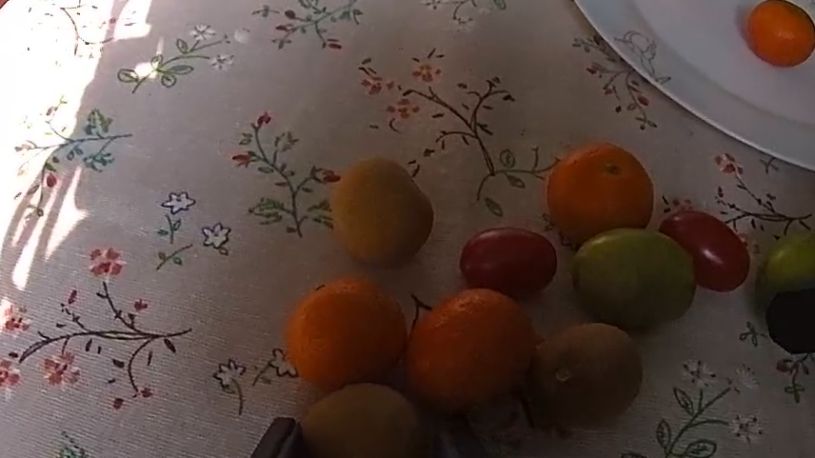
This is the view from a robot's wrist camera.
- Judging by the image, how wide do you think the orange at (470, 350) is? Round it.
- 3 centimetres
